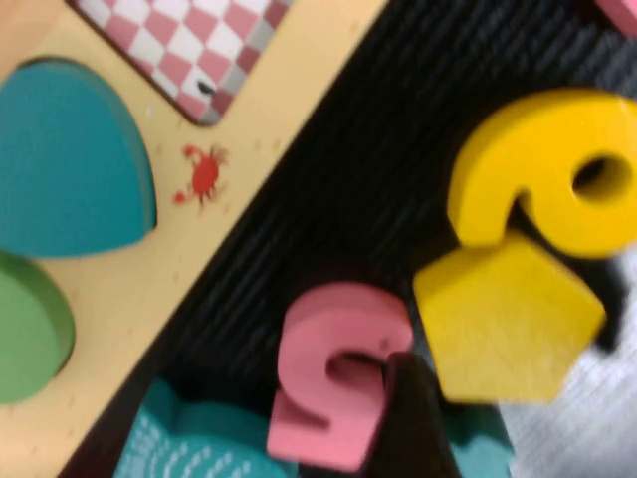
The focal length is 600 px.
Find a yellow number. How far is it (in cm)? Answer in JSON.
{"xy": [542, 178], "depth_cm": 10.5}
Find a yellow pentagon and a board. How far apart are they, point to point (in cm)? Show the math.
Yellow pentagon: pixel (508, 324), depth ≈ 11.6 cm
Board: pixel (229, 228), depth ≈ 11.6 cm
Offset in the image plane ≈ 5.6 cm
Depth offset = 11.6 - 11.6 = 0.0 cm
Straight-line distance = √(offset in the image plane² + depth offset²) = √(5.6² + 0.0²) = 5.6 cm
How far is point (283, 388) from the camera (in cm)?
13.4
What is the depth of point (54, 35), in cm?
10.5
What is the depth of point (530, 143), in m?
0.103
